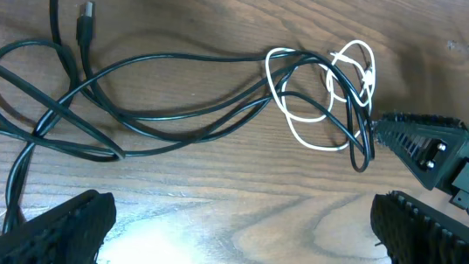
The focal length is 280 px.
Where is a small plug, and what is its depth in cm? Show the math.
Location: (85, 20)
Endpoints: (83, 46), (86, 2)
Apparent size = √((86 − 83)² + (46 − 2)²) = 44 px
True size ≈ 3.7 cm
Depth = focal length × true size / apparent size = 280 × 3.7 / 44 = 23.5 cm
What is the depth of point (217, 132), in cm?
27.1
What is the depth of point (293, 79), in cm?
31.4
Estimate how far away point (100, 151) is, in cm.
22.7
